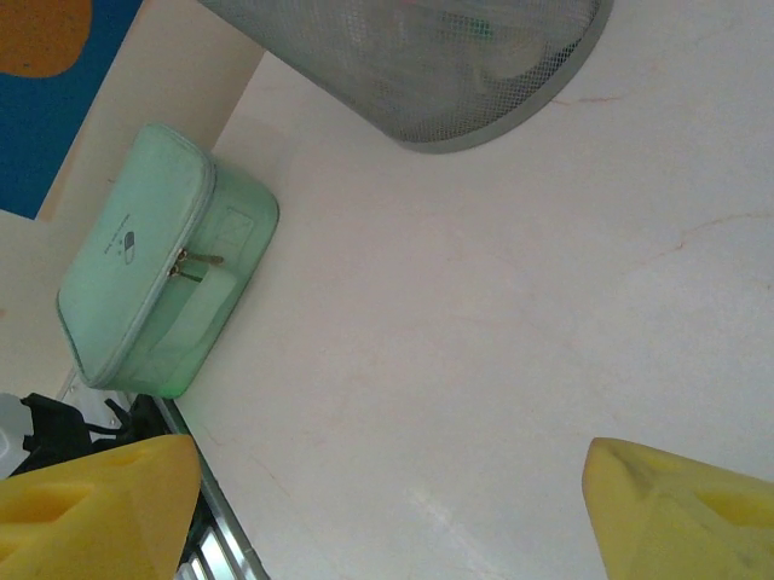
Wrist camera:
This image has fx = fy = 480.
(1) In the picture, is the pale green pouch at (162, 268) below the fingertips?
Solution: no
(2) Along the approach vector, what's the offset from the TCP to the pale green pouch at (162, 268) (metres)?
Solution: 0.314 metres
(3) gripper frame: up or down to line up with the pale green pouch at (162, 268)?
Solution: down
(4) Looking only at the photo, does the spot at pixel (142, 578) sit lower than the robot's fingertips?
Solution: yes
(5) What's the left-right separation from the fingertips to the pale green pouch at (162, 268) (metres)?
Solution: left 0.202 metres
